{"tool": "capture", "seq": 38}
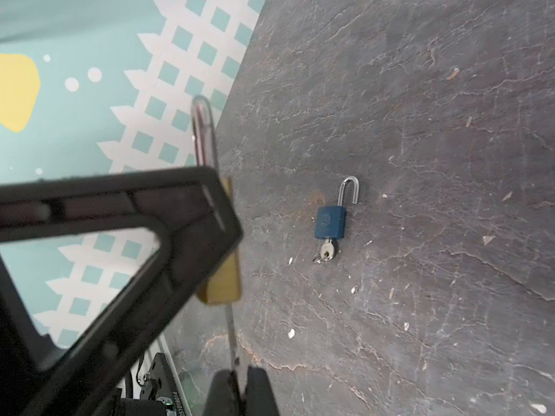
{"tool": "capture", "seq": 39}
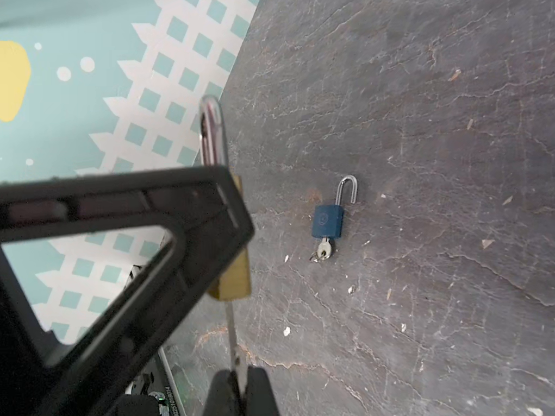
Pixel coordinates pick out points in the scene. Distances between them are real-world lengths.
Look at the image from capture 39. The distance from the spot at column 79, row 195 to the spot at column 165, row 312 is 2.5 centimetres.
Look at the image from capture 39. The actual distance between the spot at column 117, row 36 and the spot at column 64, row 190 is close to 58.6 centimetres.
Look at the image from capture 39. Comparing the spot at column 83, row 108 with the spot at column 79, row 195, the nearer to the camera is the spot at column 79, row 195.
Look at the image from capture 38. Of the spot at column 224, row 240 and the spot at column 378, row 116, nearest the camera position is the spot at column 224, row 240.
